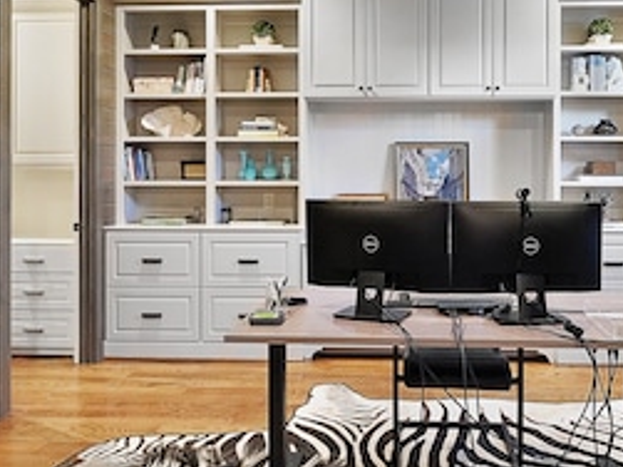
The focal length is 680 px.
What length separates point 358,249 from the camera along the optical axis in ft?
7.94

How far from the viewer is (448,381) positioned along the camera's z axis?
287cm

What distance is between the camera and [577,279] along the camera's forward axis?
2297 millimetres

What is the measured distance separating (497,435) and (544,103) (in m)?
2.31

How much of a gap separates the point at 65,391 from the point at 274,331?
2.27m

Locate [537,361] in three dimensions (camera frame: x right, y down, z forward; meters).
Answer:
(1.46, 0.80, 4.28)

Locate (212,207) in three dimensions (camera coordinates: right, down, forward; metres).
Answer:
(-0.63, -0.19, 4.70)

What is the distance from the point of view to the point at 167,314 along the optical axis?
4.58m

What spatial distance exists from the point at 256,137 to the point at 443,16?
4.83ft

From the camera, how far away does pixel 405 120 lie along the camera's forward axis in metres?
4.63

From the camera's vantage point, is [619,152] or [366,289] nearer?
[366,289]

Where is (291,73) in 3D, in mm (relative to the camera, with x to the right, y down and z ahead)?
(-111, -1124, 4714)

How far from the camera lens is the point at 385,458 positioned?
294cm

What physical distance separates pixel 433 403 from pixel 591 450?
89cm

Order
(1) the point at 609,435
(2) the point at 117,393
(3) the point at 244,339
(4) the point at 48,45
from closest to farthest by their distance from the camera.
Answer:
(3) the point at 244,339
(1) the point at 609,435
(2) the point at 117,393
(4) the point at 48,45

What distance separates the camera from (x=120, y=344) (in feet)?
15.2

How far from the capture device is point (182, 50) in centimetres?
458

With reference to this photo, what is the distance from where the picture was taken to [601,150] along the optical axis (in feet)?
14.6

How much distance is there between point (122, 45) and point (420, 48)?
1.99 m

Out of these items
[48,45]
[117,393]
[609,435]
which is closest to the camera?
[609,435]

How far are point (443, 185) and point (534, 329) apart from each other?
247 centimetres

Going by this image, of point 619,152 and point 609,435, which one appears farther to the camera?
point 619,152
